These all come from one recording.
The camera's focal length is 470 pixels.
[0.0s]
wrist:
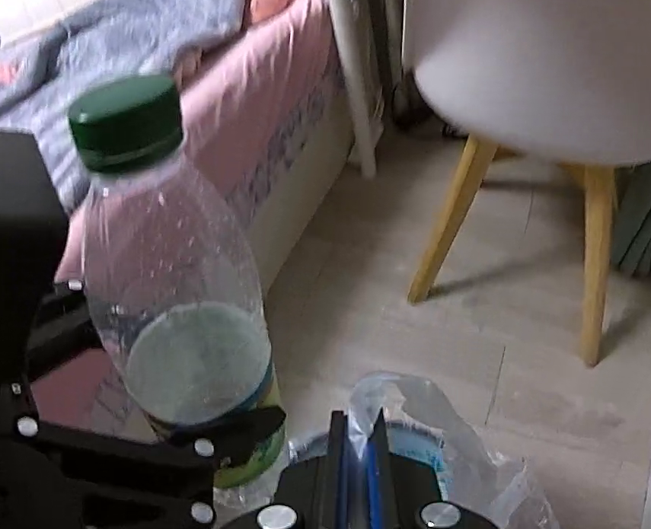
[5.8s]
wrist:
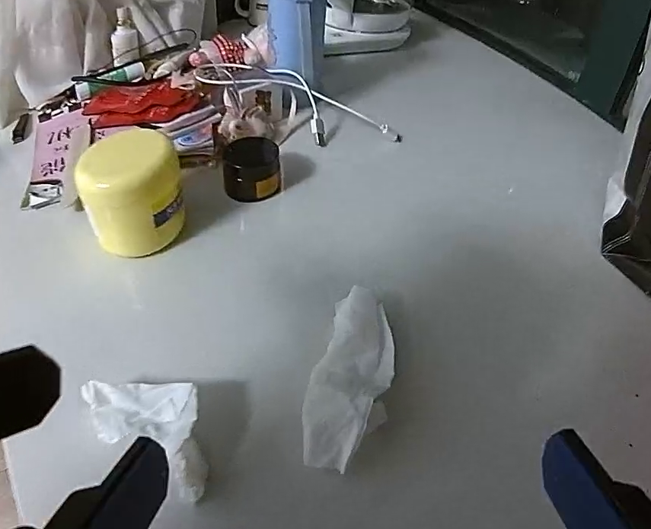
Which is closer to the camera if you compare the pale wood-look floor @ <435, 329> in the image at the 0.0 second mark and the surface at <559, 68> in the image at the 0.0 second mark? The surface at <559, 68> in the image at the 0.0 second mark
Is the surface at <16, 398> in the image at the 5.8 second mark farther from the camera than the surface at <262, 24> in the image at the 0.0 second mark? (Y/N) N
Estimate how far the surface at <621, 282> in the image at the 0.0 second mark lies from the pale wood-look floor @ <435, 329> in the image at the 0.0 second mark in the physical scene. 445 millimetres
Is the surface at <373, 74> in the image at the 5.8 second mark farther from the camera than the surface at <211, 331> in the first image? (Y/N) Y
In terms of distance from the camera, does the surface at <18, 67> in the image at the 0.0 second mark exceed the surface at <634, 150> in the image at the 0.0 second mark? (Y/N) Y
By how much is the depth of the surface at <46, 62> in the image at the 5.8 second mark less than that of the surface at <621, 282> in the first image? 381 millimetres
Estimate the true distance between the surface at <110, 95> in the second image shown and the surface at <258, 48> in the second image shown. 193 millimetres
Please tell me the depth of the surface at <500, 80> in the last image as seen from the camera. 634 millimetres
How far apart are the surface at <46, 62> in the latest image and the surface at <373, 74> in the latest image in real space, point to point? 447 millimetres
